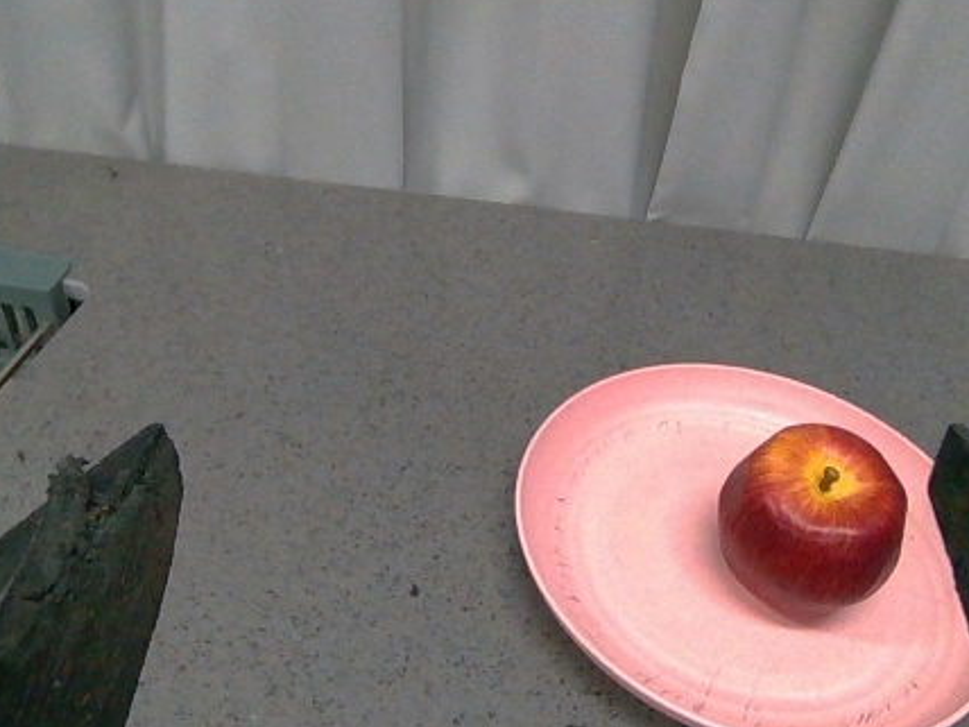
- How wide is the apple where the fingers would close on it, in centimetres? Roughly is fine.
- Maybe 8 cm.
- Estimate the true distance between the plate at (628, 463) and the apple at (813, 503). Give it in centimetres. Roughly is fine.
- 12 cm
